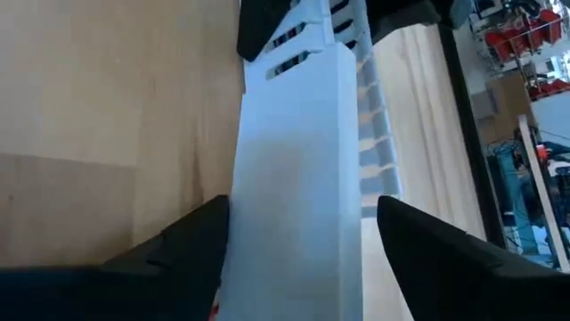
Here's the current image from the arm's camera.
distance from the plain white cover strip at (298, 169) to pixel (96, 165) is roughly 63 mm
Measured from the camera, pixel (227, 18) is 141 mm away.
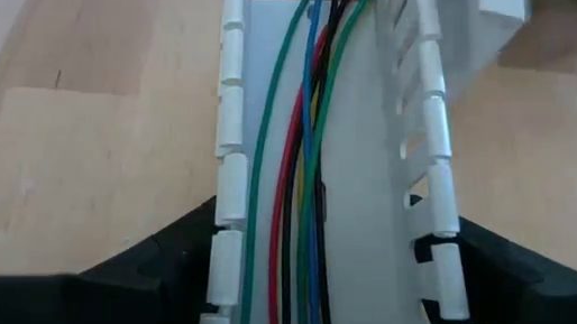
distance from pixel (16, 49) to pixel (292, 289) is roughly 129 mm
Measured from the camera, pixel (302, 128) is 113 mm away.
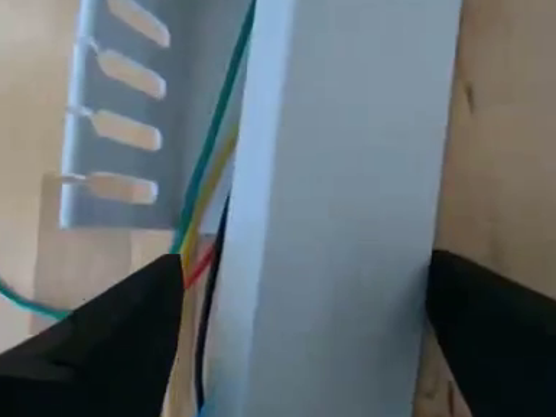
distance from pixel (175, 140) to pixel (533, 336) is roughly 97 mm
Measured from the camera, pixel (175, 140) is 130 mm away.
